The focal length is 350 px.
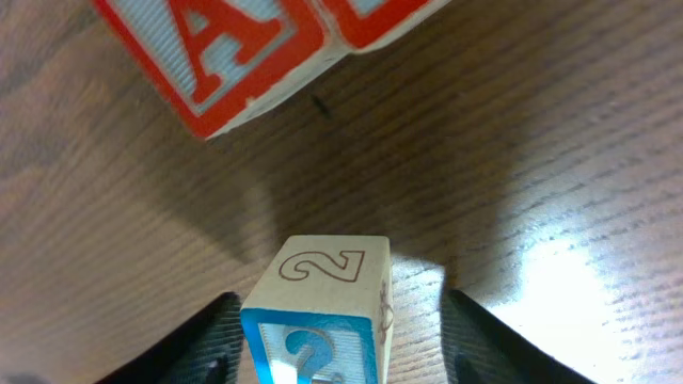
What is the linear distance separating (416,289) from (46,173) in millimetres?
125

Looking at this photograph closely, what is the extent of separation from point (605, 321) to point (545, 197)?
39mm

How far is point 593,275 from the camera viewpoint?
0.08m

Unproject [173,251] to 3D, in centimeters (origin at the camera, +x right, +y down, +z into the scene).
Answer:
(-5.5, 2.0, 11.4)

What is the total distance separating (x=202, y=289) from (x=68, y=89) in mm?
73

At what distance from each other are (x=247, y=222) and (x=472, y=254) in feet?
0.21

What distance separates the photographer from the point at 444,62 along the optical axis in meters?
0.07

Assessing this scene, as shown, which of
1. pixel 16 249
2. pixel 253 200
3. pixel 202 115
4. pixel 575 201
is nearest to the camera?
pixel 202 115

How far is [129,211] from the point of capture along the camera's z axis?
0.367 ft

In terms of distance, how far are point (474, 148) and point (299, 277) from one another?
0.05m

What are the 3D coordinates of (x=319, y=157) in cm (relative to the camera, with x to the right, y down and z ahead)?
(-0.5, -0.8, 8.8)

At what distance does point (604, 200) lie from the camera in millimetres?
75

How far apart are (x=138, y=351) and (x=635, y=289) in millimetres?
172

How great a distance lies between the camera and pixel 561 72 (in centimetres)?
6.7

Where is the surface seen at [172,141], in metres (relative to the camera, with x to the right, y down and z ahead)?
(-0.046, -0.014, 0.097)

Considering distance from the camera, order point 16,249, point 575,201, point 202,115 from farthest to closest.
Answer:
1. point 16,249
2. point 575,201
3. point 202,115

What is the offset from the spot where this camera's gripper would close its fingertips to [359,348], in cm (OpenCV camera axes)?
(0.4, -0.4, -2.7)

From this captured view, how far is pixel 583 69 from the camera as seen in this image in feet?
0.22

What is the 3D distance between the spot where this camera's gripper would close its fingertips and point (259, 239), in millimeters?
32

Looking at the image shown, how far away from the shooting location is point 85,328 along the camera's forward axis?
14.6 centimetres

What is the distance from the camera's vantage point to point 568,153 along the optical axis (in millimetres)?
73

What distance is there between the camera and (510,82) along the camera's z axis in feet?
0.23

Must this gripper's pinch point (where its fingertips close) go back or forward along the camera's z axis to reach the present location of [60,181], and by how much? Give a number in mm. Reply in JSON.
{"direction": "forward", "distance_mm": 19}

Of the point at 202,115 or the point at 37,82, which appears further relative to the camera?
the point at 37,82

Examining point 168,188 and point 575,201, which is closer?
point 575,201

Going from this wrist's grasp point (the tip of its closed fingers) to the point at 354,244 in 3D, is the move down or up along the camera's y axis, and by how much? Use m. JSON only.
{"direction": "up", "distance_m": 0.021}

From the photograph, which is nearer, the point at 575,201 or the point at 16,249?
the point at 575,201
